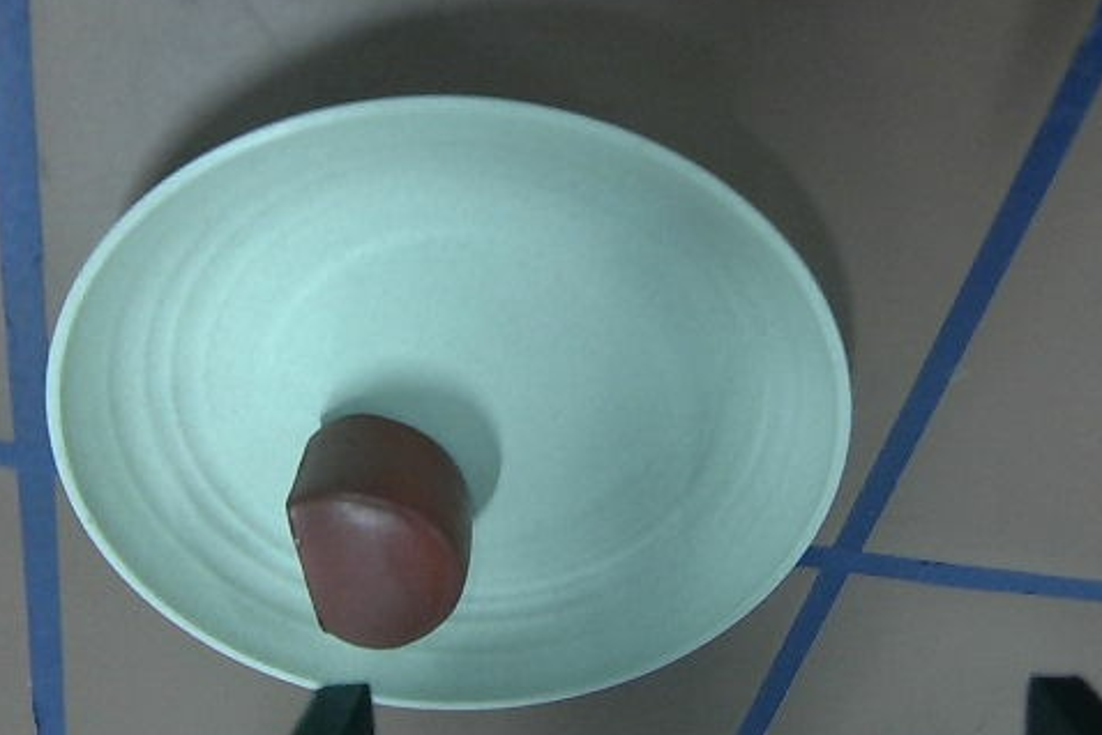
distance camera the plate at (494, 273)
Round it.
Around 27 cm.

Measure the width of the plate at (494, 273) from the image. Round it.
My estimate is 19 cm.

